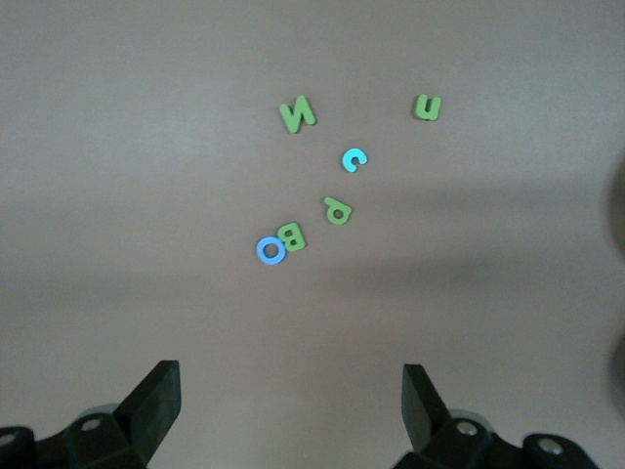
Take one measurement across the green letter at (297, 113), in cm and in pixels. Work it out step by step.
Actual span ~ 3.1 cm
Opposite edges: (284, 120), (311, 107)
Span in pixels = sqrt((311 - 284)**2 + (120 - 107)**2) = 30 px
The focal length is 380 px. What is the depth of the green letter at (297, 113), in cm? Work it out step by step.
Depth = focal length * actual span / span in pixels = 380 * 3.1 / 30 = 39.3 cm
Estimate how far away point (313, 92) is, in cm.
40.5
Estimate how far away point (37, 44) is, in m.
0.40
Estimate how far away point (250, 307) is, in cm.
45.4
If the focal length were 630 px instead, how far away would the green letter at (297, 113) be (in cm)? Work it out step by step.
Depth = focal length * actual span / span in pixels = 630 * 3.1 / 30 = 65.1 cm
